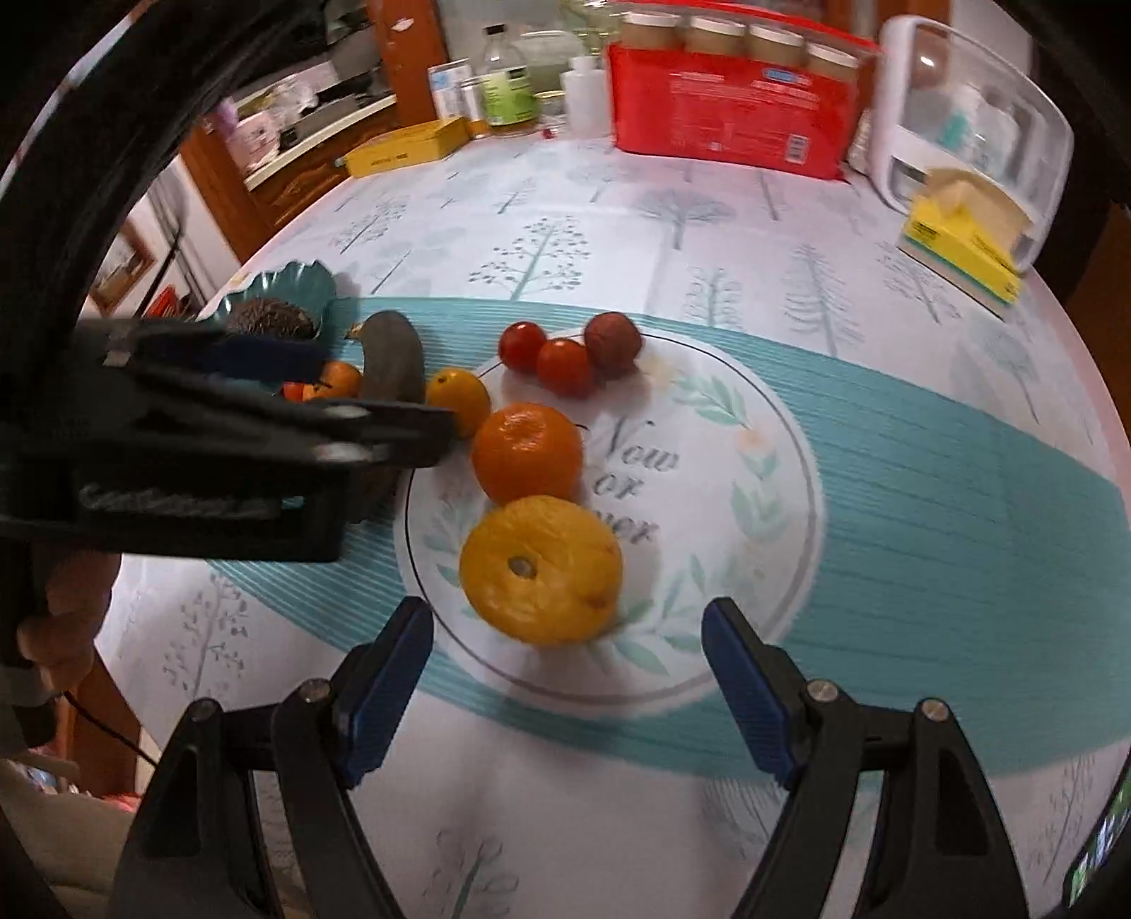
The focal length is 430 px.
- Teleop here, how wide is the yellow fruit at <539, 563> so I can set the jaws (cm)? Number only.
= 5.3
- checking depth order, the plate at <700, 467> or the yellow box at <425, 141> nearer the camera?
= plate
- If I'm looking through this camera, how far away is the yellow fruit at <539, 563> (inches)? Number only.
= 5.0
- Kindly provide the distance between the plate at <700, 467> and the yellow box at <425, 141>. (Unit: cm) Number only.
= 59.7
